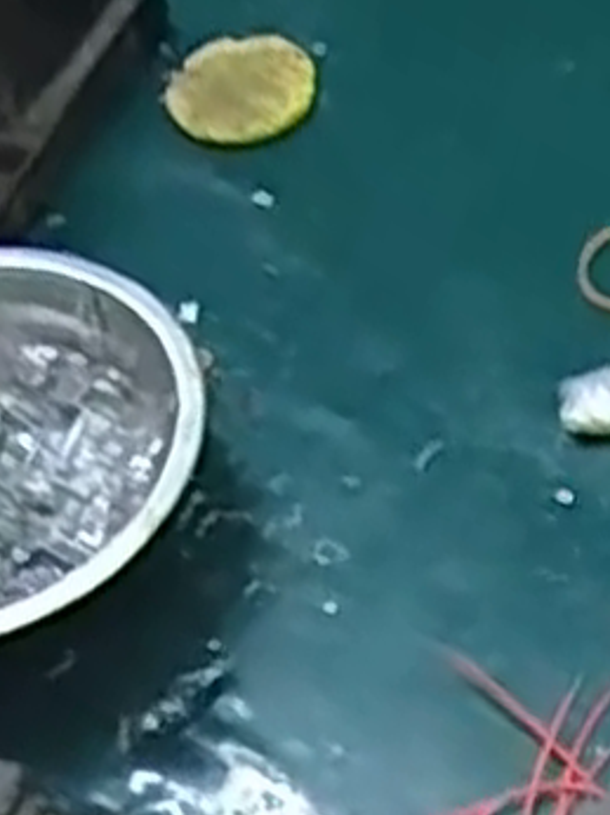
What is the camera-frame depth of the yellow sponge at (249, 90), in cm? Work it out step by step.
Edge pixels: (162, 91), (317, 91)
Physical size across the view ≈ 4.9 cm
Size in the image = 317 - 162 = 155 px
Focal length ≈ 1710 px
Distance from the camera = focal length × physical size / size in the image = 1710 × 4.9 / 155 = 54.1 cm
